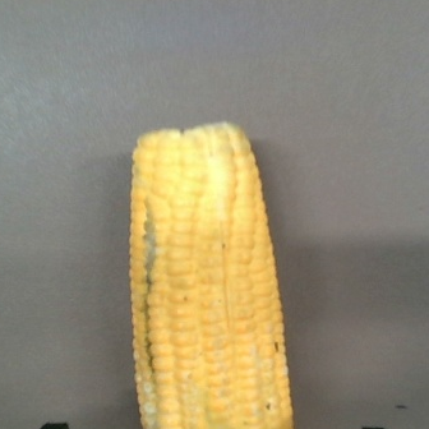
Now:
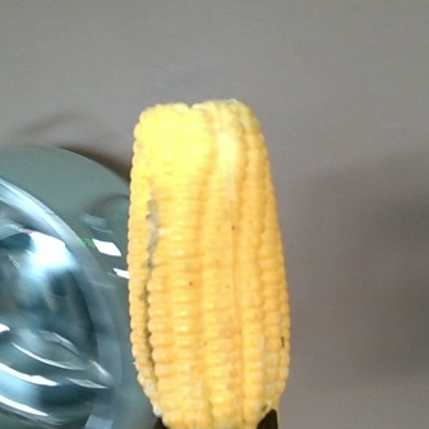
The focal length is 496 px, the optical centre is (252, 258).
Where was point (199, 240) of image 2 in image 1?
moved
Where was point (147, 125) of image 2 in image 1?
moved
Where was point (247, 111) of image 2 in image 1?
moved
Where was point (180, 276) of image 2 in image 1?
moved
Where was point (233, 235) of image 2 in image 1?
moved
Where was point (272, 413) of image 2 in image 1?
on the gripper
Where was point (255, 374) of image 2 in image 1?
moved
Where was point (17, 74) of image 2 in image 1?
out of view
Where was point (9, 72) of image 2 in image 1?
out of view
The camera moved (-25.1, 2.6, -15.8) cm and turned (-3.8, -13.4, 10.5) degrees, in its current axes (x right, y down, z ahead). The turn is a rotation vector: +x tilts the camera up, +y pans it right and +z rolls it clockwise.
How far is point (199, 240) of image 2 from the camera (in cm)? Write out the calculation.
Match in image 1: it moved, so can't triangulate
Estimated depth ≈ 13.6 cm
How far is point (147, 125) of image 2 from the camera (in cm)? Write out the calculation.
Match in image 1: it moved, so can't triangulate
Estimated depth ≈ 13.7 cm
